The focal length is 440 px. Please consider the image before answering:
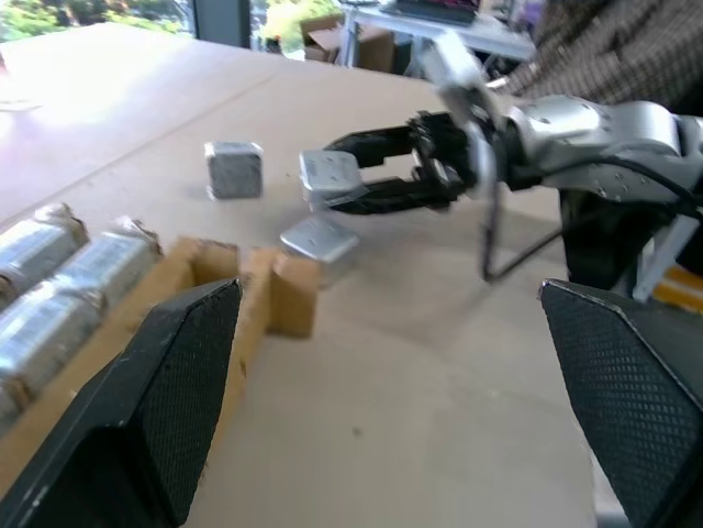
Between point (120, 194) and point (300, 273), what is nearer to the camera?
point (300, 273)

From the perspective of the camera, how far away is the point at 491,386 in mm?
222

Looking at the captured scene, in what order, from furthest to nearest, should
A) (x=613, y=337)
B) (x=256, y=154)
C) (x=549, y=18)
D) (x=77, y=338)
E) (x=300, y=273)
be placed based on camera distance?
(x=549, y=18) → (x=256, y=154) → (x=300, y=273) → (x=77, y=338) → (x=613, y=337)

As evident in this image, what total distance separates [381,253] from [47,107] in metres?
0.39

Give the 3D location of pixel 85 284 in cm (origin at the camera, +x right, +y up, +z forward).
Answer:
(-11.7, -0.9, 18.9)

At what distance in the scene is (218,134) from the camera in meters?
0.43

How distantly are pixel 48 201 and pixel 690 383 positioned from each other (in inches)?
14.53

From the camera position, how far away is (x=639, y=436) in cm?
6.6

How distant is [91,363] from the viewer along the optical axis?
0.553ft

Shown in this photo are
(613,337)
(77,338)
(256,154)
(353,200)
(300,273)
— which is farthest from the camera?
(256,154)

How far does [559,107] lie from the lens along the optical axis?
0.29 metres

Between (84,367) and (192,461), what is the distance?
0.12 meters

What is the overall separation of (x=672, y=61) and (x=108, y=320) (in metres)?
1.01

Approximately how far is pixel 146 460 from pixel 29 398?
0.426ft

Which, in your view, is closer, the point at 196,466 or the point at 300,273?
the point at 196,466

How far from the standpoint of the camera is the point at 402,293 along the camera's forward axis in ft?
0.90

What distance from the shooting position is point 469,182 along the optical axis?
0.29 meters

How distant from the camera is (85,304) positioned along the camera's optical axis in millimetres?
184

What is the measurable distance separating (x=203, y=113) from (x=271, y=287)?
12.67 inches

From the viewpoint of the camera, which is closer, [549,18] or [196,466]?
[196,466]

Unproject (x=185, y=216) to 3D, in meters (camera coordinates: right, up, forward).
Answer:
(-0.121, 0.035, 0.314)

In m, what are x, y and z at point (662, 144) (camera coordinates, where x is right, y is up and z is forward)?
(0.201, 0.078, 0.277)

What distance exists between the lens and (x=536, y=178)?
0.984 ft
